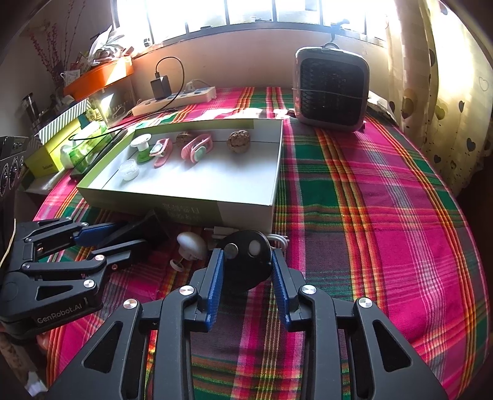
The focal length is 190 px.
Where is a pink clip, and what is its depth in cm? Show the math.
Position in the image: (201, 145)
Endpoints: (184, 159), (211, 137)
Size in pixels = √((211 - 184)² + (159 - 137)²) = 35 px
Actual size ≈ 4.4 cm
Distance = focal length × actual size / size in pixels = 190 × 4.4 / 35 = 23.9 cm
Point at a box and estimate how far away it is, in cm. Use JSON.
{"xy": [230, 189], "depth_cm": 18.6}
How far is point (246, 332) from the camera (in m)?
0.102
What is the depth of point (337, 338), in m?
0.048
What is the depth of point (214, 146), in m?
0.246
